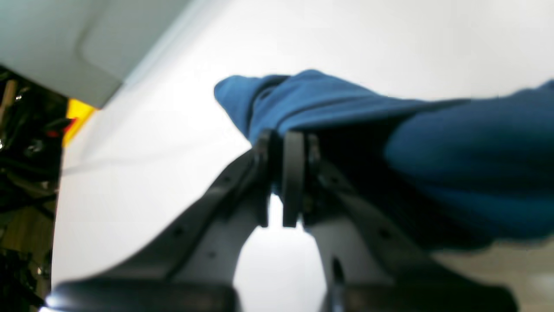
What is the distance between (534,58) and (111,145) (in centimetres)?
66.3

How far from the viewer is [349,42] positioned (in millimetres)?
254

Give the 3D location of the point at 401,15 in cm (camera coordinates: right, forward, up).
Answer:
(11.7, 23.0, 14.1)

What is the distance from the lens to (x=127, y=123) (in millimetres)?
511

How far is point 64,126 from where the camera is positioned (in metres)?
0.691

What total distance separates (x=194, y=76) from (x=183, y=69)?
2.22 inches

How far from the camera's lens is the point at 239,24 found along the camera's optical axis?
399mm

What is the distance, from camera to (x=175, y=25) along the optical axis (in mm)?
564

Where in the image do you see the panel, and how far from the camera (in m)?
[52,39], 0.473 m

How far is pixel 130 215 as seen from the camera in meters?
0.372

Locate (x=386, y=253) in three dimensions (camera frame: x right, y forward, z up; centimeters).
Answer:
(2.5, 5.6, -2.3)

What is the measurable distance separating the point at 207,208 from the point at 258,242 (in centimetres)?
17.2

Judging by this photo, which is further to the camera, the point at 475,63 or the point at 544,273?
the point at 475,63

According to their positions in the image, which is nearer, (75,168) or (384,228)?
(384,228)

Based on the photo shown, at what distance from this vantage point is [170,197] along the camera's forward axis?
1.087ft

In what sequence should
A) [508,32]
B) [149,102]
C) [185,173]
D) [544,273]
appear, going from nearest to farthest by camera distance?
[544,273]
[508,32]
[185,173]
[149,102]

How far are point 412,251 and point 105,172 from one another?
0.578 meters

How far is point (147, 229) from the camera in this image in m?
0.332

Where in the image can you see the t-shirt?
(454,151)
